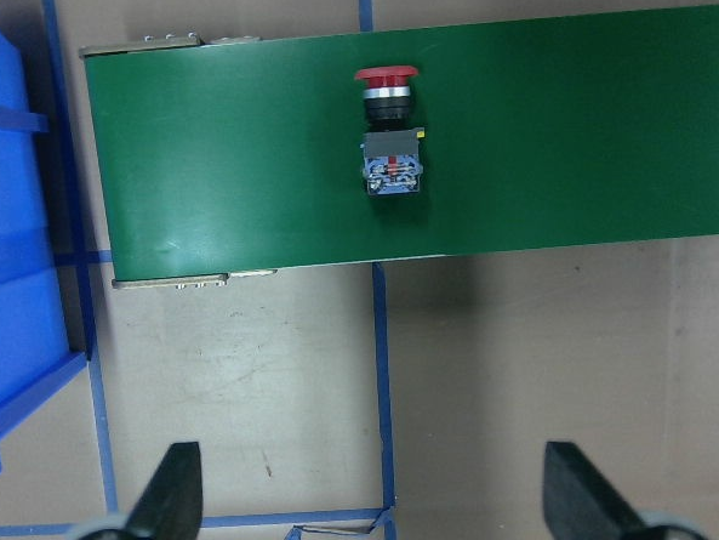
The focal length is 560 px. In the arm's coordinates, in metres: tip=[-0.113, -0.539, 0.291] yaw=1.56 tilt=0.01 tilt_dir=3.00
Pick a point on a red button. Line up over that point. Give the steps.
Red button: at (391, 128)
Where the gripper would land: (351, 284)
Gap right in the picture ≈ 0.026 m
Gap up in the picture ≈ 0.116 m
Picture right, in the arm's axes = (cos(yaw), sin(yaw)) = (cos(1.56), sin(1.56)) = (0.011, 1.000)
Picture up, in the arm's axes = (-sin(yaw), cos(yaw)) = (-1.000, 0.011)
Move = gap right × picture right + gap up × picture up = 0.026 × (0.011, 1.000) + 0.116 × (-1.000, 0.011) = (-0.116, 0.027) m
Goal = tip + move = (-0.113, -0.539) + (-0.116, 0.027) = (-0.229, -0.512) m
Distance to move = √((-0.116)² + 0.027²) = 0.119 m
Lined up to begin with (within 0.02 m)? 0.119 ≥ 0.02, so no
